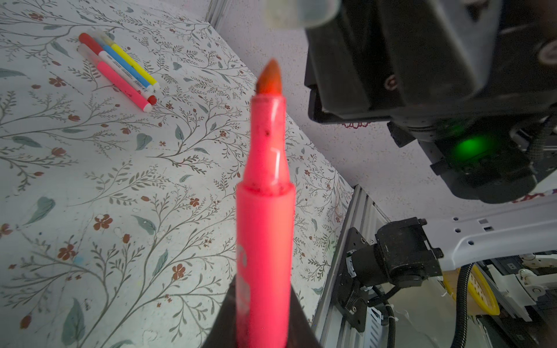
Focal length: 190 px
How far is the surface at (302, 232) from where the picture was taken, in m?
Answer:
0.378 m.
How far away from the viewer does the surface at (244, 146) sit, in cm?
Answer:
41.6 cm.
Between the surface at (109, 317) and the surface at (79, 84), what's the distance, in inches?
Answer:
11.5 in.
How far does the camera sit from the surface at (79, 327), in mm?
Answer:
165 mm.
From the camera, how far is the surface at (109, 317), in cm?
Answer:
17.8 cm.
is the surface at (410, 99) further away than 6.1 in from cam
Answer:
No.
